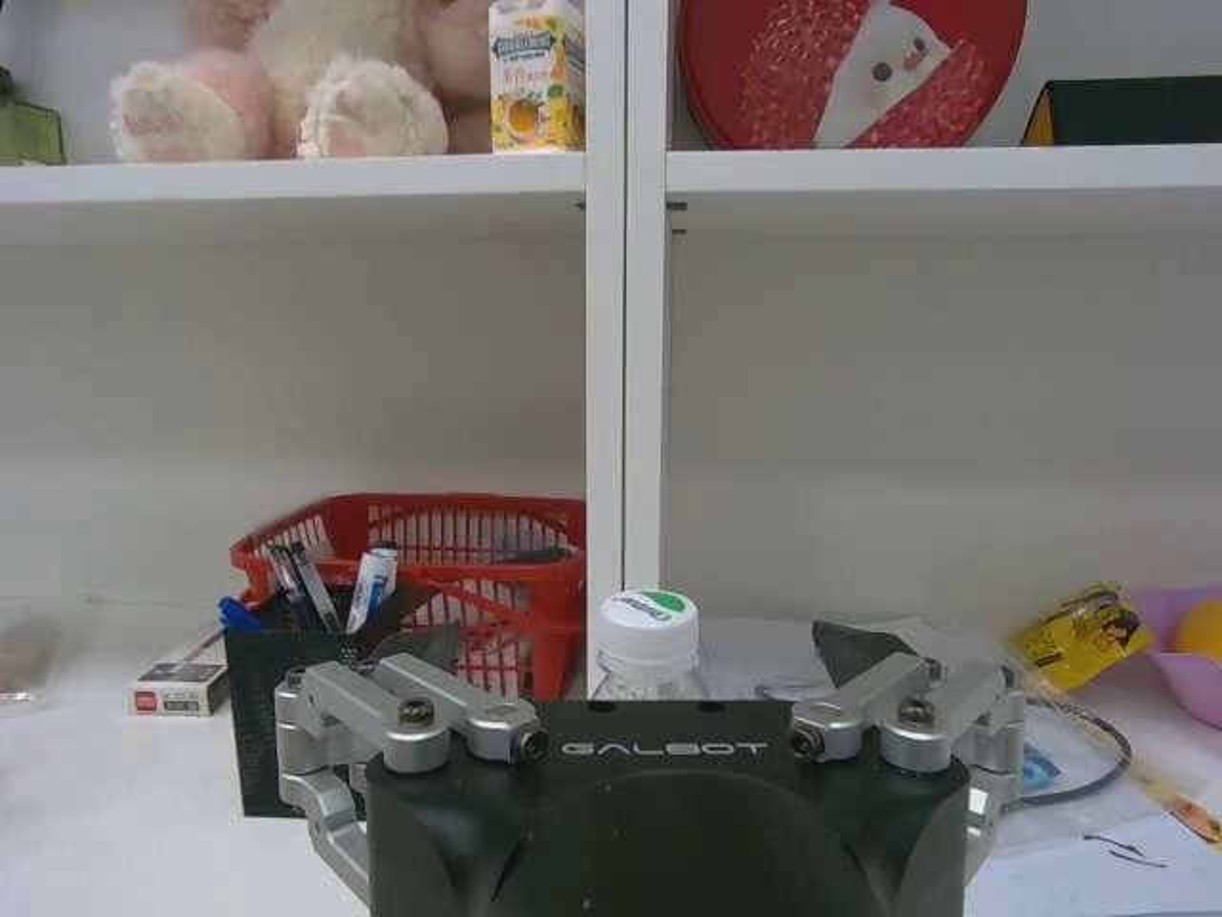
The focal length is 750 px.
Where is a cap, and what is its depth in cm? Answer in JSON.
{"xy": [646, 625], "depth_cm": 22.9}
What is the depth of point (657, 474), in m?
0.380
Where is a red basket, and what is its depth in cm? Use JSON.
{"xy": [520, 612], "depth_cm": 46.1}
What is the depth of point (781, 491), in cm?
61.5
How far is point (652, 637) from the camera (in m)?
0.228
